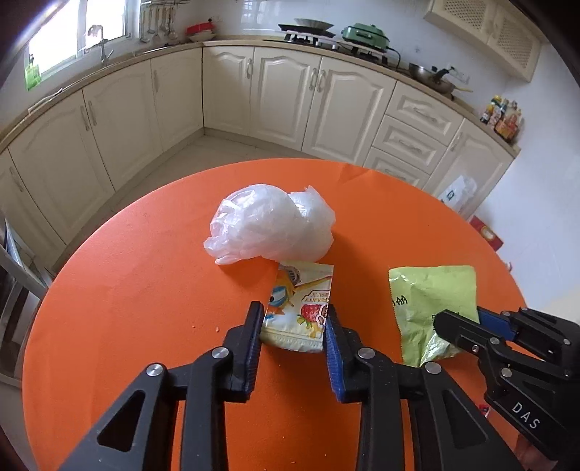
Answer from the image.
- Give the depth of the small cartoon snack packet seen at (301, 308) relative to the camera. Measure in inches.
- 4.6 in
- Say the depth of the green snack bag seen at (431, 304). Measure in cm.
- 13.5 cm
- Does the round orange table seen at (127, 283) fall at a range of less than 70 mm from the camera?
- No
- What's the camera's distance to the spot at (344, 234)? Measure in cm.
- 19.5 cm
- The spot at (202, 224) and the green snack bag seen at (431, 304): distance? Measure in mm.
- 186 mm
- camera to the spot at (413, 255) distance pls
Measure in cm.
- 19.6 cm
